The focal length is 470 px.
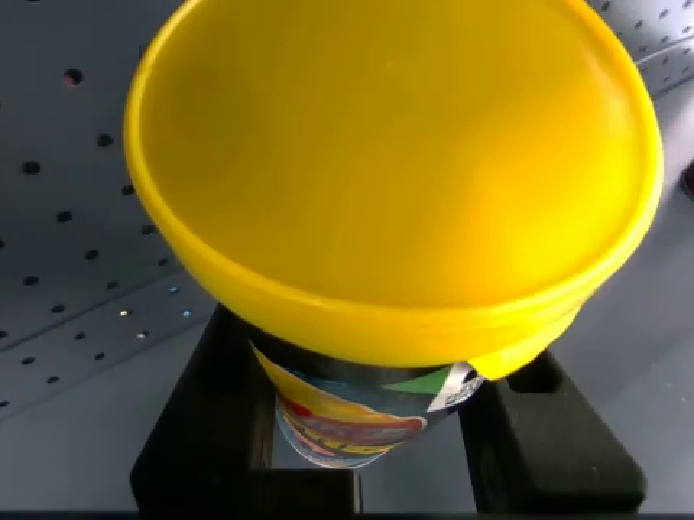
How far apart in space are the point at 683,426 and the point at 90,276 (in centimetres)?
29.7

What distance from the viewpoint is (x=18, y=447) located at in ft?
0.73

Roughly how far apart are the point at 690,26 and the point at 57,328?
1.537 ft

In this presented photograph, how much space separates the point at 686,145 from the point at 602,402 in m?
0.24

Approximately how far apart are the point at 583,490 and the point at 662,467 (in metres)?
0.21

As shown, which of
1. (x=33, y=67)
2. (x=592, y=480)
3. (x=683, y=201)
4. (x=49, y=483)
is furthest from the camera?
(x=683, y=201)

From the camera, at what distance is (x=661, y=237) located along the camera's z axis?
0.32 metres

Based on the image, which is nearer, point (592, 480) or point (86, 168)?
point (592, 480)

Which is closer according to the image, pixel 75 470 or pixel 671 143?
pixel 75 470

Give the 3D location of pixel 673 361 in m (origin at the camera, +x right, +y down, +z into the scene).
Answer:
(0.176, 0.055, 0.261)

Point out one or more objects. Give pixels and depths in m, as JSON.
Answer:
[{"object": "green chips can", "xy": [346, 412], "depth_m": 0.075}]

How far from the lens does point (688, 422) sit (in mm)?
240

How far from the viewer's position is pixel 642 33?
339 millimetres

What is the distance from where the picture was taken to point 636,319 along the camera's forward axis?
0.909 feet

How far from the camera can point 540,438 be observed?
0.07m

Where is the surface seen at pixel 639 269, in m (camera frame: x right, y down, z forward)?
(0.182, 0.006, 0.301)

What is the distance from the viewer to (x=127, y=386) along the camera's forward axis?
0.802ft

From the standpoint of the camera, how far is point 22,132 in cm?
16.1
